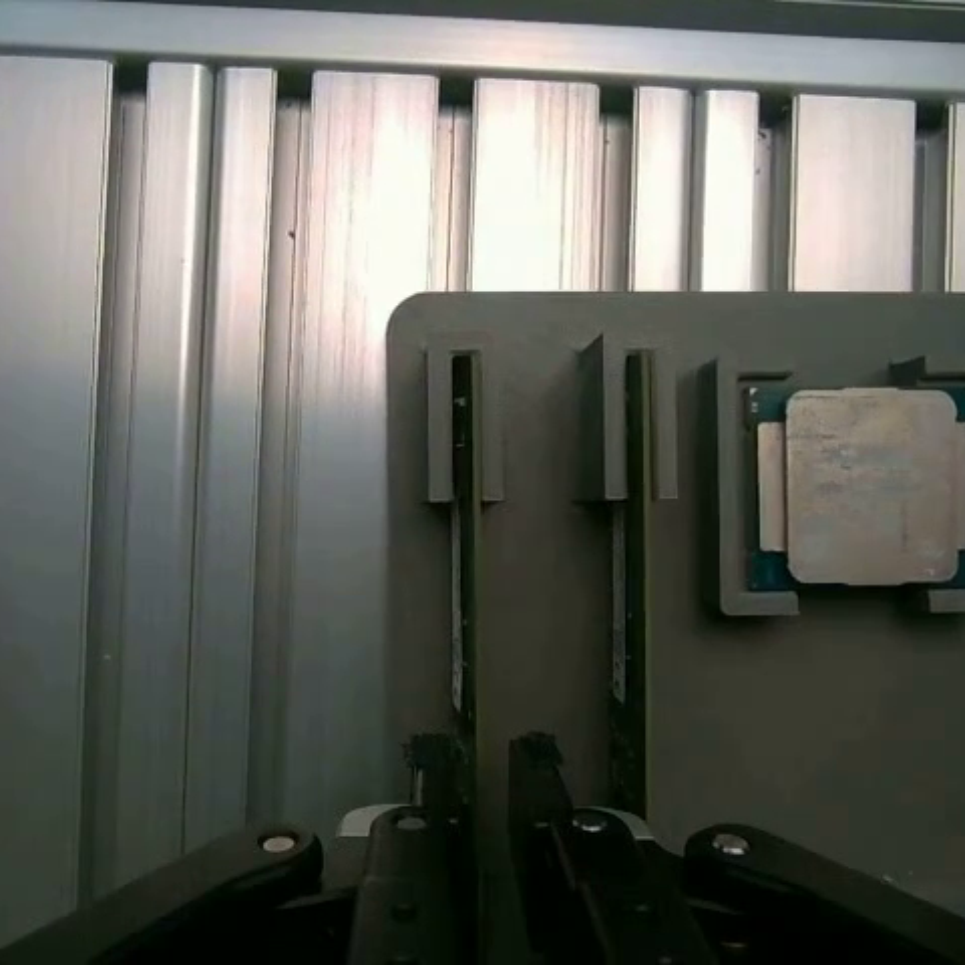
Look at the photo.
The square silver processor lies at roughly 17 centimeters from the camera.
The physical width of the square silver processor comes out to 4 centimeters.
